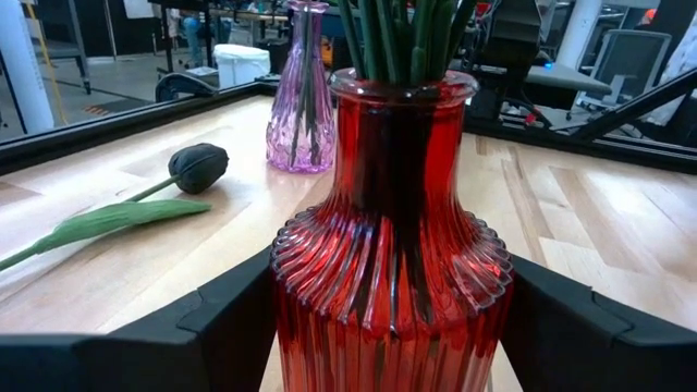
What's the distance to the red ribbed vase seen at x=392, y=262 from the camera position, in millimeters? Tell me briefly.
Somewhere near 70 millimeters.

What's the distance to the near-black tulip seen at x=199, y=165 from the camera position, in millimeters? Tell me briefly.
Somewhere near 265 millimeters.

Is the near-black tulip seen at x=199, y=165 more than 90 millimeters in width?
No

